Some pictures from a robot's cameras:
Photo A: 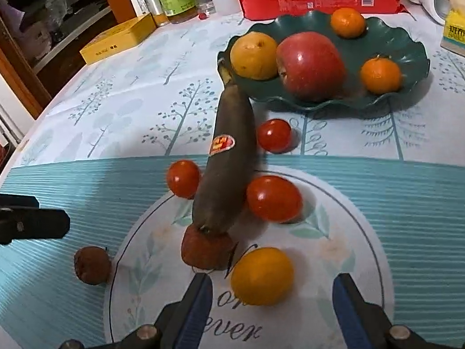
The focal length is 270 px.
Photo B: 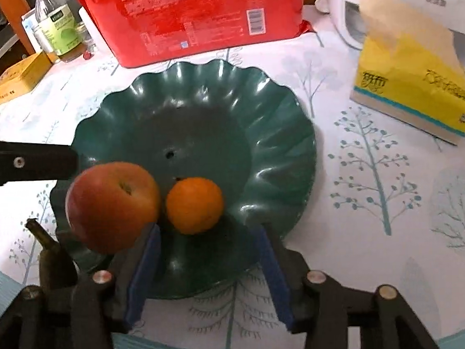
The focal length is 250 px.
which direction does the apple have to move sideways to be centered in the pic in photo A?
left
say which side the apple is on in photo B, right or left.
left
